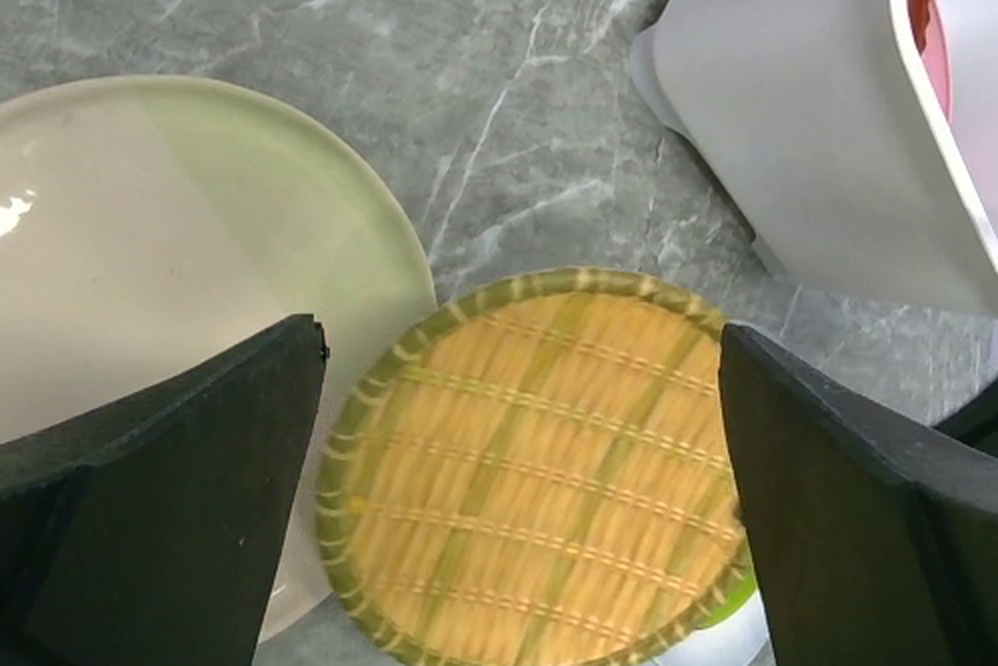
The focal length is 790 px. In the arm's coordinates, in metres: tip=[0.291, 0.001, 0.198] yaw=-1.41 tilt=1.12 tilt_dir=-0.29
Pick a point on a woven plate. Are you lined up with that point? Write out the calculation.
Woven plate: pixel (529, 531)
Going straight down, the gripper lands at: (192, 312)
Error right in the picture ~ 0.102 m
Error up in the picture ~ -0.081 m
Picture right, in the arm's axes = (cos(yaw), sin(yaw)) = (cos(-1.41), sin(-1.41)) = (0.160, -0.987)
Picture up, in the arm's axes = (-sin(yaw), cos(yaw)) = (0.987, 0.160)
Move = error right * picture right + error up * picture up = 0.102 * (0.160, -0.987) + (-0.081) * (0.987, 0.160) = (-0.064, -0.114) m
Goal = tip + move = (0.291, 0.001) + (-0.064, -0.114) = (0.227, -0.113) m
Distance to move = sqrt((-0.064)**2 + (-0.114)**2) = 0.131 m
Lined up (within 0.02 m)? 0.131 >= 0.02, so no
